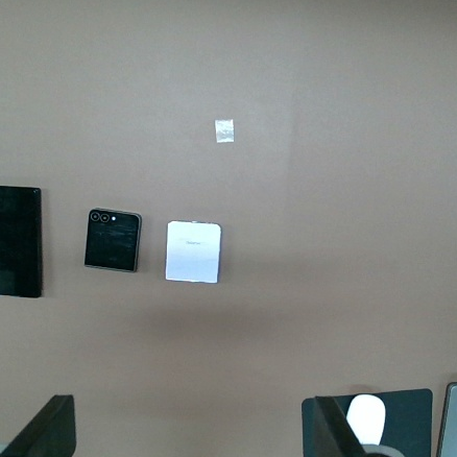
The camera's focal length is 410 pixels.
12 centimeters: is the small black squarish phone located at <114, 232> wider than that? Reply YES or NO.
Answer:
NO
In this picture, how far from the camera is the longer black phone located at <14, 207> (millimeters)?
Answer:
557 millimeters
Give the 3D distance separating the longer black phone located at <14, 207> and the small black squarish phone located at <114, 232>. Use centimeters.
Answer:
14.1 centimeters
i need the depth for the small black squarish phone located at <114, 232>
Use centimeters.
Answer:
56.9 centimeters
